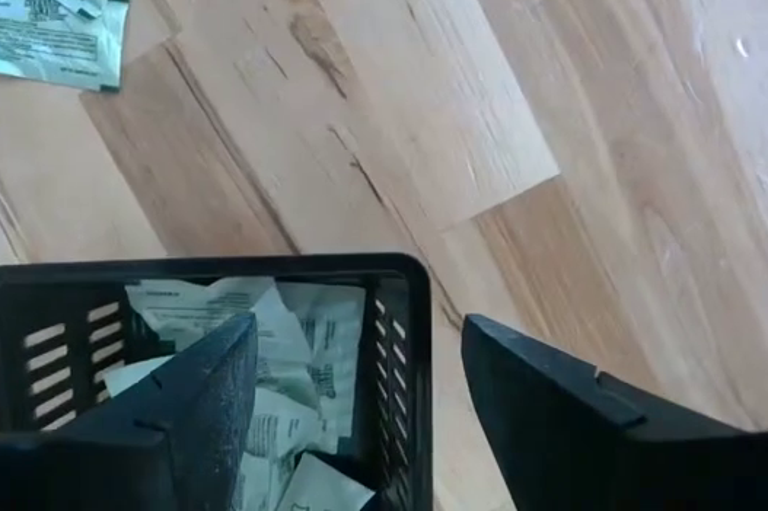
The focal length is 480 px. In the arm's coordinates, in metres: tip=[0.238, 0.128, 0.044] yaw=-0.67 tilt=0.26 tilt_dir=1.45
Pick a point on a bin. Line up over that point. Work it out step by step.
Bin: pixel (61, 328)
Spot straight below the gripper: (373, 297)
Gap right in the image ≈ -0.091 m
Gap up in the image ≈ -0.009 m
Image right, in the arm's axes = (cos(yaw), sin(yaw)) = (cos(-0.67), sin(-0.67)) = (0.784, -0.621)
Image up, in the arm's axes = (-sin(yaw), cos(yaw)) = (0.621, 0.784)
Move = gap right × image right + gap up × image up = -0.091 × (0.784, -0.621) + (-0.009) × (0.621, 0.784) = (-0.077, 0.049) m
New position = tip + move = (0.238, 0.128) + (-0.077, 0.049) = (0.161, 0.177) m
Distance to move = √((-0.077)² + 0.049²) = 0.091 m
Lined up to begin with (within 0.02 m)? 0.091 ≥ 0.02, so no
